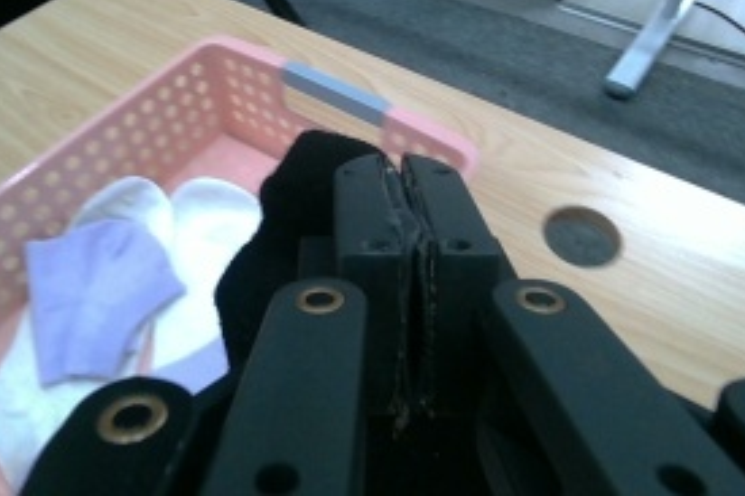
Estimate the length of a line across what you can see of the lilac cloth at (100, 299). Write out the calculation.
True size ≈ 8.3 cm
Edge pixels: (31, 306), (182, 292)
Size in pixels = sqrt((182 - 31)^2 + (306 - 292)^2) = 152 px
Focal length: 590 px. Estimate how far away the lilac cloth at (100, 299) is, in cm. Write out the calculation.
Depth = focal length * true size / size in pixels = 590 * 8.3 / 152 = 32.2 cm
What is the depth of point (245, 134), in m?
0.443
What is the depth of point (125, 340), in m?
0.330
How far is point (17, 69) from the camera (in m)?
0.524
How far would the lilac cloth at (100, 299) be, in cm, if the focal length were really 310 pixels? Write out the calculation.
Depth = focal length * true size / size in pixels = 310 * 8.3 / 152 = 16.9 cm
